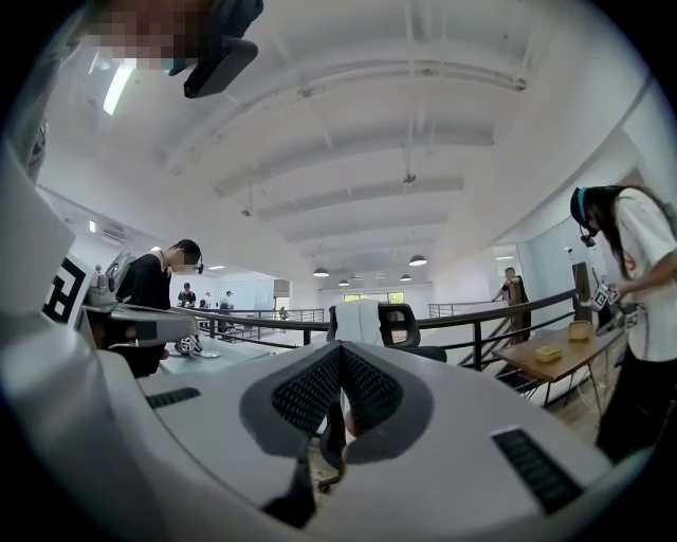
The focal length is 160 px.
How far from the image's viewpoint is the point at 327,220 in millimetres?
4882

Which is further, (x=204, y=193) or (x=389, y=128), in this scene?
(x=204, y=193)

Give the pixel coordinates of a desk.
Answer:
[553,363]

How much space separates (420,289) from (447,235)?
117.43 inches

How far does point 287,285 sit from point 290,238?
1992mm

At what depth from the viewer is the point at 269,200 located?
3854mm

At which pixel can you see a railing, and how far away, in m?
(482, 317), 0.987 m

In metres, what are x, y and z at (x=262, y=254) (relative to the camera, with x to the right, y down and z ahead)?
(-2.626, -0.412, 5.019)

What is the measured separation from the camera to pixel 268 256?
5193 mm

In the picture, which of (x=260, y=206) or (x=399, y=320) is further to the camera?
(x=260, y=206)

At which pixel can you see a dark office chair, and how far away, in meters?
[412,327], 0.509 meters

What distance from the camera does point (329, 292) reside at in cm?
766.6

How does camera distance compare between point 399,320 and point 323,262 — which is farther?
point 323,262

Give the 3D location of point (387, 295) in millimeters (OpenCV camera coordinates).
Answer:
(2173, 1356, 7206)

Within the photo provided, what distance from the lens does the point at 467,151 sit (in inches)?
85.97

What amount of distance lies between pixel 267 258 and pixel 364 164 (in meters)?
4.166

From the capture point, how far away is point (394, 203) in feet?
13.273

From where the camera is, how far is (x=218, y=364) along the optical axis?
849 millimetres

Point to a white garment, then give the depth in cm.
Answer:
[358,321], 44.2 cm

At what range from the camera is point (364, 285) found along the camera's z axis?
7363 millimetres

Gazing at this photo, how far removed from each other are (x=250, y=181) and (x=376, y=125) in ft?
8.926
